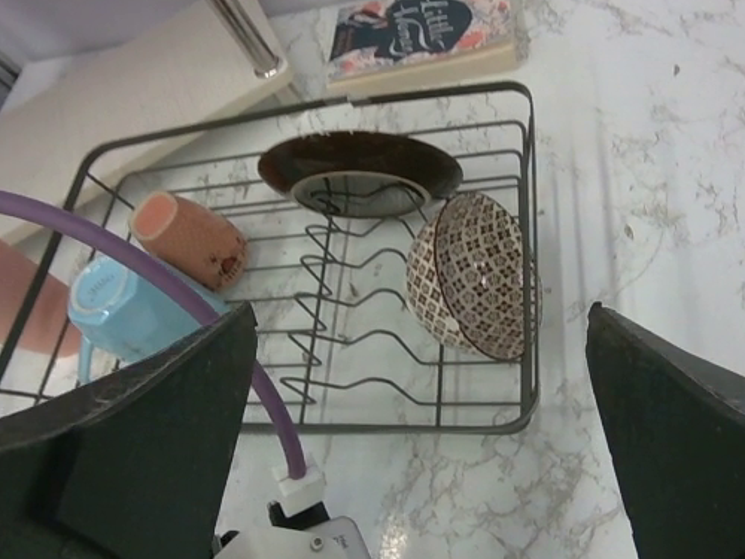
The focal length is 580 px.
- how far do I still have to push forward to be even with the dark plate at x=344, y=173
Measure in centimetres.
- around 22.6 centimetres
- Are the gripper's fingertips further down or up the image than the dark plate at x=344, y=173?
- down
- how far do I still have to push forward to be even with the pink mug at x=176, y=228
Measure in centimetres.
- around 22.5 centimetres
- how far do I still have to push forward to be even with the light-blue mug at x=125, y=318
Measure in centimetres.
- around 14.2 centimetres
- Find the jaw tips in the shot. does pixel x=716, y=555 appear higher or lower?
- lower
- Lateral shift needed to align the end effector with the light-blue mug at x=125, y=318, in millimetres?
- left: 207 millimetres
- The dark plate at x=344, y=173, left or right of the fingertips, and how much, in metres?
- left: 0.055 metres
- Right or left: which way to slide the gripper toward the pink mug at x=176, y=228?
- left
